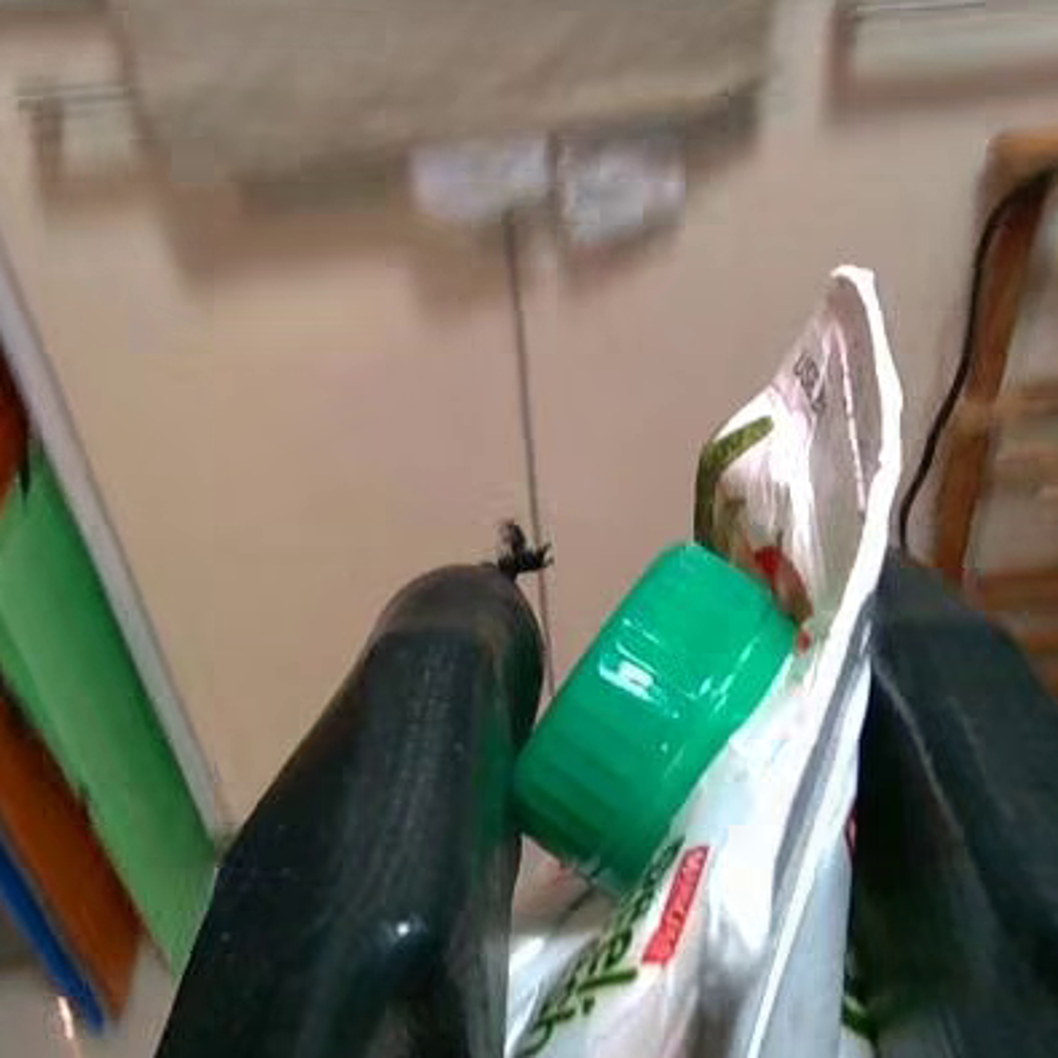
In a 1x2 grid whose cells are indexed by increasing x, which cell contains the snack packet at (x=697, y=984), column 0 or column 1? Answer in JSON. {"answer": "column 1"}
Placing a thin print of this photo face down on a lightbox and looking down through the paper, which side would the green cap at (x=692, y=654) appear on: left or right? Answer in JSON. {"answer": "left"}
